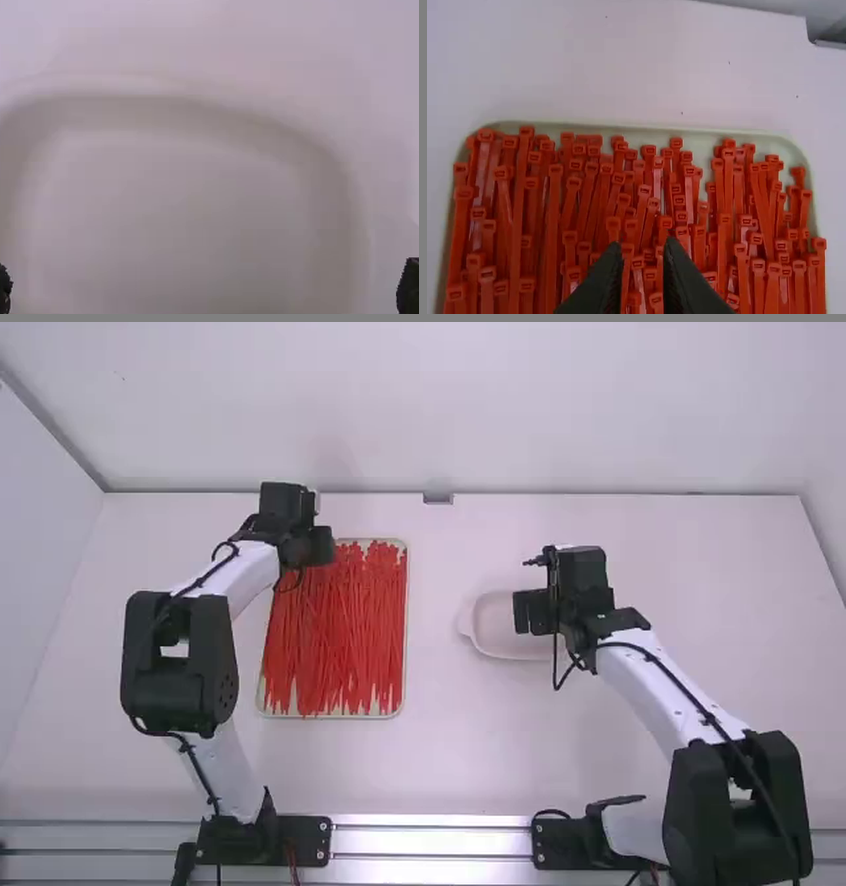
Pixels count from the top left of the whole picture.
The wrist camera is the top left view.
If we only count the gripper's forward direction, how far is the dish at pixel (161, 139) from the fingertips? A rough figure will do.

13 centimeters.

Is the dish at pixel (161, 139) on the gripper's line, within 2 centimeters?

no

